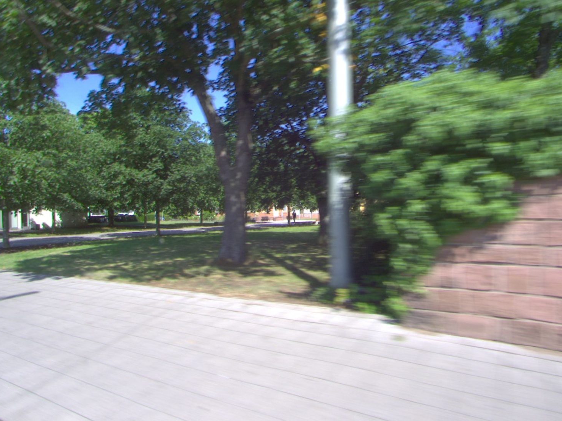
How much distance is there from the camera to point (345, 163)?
12.6 ft

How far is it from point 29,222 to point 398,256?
1553 inches

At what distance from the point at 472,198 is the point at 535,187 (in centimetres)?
51

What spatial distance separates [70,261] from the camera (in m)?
11.2

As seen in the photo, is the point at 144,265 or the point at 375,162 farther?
the point at 144,265

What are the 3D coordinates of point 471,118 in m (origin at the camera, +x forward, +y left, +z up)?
(3.45, -1.74, 0.80)

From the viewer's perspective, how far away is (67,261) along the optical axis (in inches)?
439

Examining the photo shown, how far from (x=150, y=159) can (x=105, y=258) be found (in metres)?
12.8

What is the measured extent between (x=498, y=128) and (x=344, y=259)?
4.12 metres

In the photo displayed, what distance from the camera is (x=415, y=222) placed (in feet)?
12.5

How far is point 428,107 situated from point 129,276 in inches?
266

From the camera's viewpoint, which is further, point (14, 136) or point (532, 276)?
point (14, 136)

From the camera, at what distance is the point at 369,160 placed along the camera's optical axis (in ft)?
12.6

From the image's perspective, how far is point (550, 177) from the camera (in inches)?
131

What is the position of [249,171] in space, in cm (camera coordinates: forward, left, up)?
(1557, 129, 154)

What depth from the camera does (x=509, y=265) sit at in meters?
3.50

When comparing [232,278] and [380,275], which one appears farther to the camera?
[232,278]

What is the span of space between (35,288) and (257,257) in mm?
5485

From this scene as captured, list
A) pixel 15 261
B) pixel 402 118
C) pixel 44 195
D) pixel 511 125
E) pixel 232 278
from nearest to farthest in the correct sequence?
pixel 511 125 < pixel 402 118 < pixel 232 278 < pixel 15 261 < pixel 44 195

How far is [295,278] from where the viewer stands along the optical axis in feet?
24.2

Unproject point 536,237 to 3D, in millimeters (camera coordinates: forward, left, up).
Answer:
(3383, -2290, -232)

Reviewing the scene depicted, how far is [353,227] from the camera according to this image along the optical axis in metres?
4.01

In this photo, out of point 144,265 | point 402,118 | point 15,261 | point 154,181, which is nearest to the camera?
point 402,118
